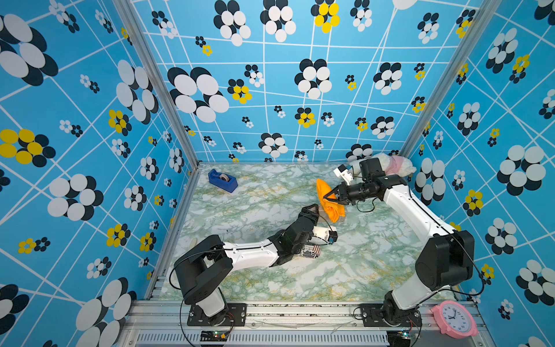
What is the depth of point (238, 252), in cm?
50.5
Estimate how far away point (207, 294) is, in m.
0.471
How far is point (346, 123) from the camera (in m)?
1.071
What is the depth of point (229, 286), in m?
0.819
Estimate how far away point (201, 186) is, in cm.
112.5
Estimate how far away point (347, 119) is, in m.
1.058
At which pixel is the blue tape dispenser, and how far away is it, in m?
(228, 183), 1.071 m
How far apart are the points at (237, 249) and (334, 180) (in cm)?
77.6
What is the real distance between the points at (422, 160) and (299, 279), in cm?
83.0
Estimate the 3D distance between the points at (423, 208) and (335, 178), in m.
0.655
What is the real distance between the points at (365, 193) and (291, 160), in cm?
62.5
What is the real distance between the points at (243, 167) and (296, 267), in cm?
61.3
